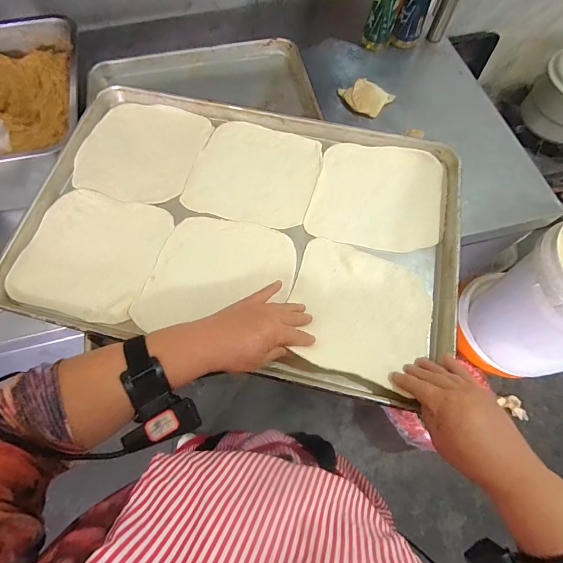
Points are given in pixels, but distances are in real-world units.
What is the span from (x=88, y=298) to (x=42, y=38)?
591mm

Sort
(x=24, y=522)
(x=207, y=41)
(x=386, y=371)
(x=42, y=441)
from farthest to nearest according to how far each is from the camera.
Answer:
(x=207, y=41) → (x=386, y=371) → (x=42, y=441) → (x=24, y=522)

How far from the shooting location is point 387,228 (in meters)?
0.51

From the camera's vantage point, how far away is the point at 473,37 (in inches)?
46.63

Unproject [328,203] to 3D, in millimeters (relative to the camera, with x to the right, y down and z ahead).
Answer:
(70, -119, 516)

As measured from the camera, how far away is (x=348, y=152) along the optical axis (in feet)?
1.80

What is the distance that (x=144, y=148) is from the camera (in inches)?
21.54

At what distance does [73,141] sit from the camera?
1.725 ft

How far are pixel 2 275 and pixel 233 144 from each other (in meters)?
0.39

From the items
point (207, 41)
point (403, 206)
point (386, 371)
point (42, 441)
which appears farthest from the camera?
point (207, 41)

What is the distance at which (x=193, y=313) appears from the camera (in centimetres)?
45.7

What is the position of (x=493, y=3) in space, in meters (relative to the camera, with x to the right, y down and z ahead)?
(0.692, -0.908, 1.109)

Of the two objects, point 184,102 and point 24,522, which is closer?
point 24,522

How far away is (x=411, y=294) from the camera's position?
1.535 feet

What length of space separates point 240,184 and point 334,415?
3.297ft

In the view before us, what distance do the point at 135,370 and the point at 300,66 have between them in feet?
2.03

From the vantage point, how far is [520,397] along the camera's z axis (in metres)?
1.32

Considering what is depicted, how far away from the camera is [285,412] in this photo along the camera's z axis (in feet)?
4.14

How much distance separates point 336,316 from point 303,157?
269 millimetres

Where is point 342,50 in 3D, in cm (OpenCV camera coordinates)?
(15.1, -57.3, 83.0)

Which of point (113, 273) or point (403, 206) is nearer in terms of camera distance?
point (113, 273)

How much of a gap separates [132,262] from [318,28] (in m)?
0.91

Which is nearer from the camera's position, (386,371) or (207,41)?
(386,371)
